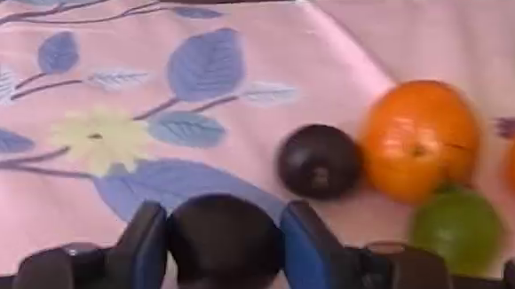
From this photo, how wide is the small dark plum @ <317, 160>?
Approximately 0.025 meters.
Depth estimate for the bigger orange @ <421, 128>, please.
Approximately 0.190 meters.
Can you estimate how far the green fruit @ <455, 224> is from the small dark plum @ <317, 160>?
Approximately 0.045 meters.
